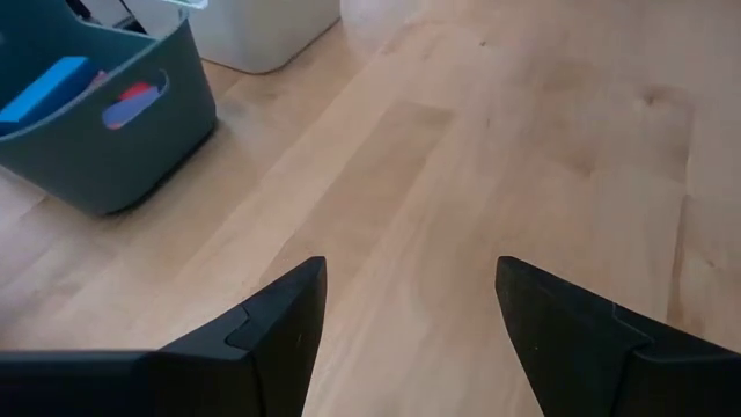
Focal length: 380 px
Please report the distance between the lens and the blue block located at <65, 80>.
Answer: roughly 270 millimeters
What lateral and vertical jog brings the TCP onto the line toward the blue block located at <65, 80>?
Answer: 235 millimeters to the left and 54 millimeters up
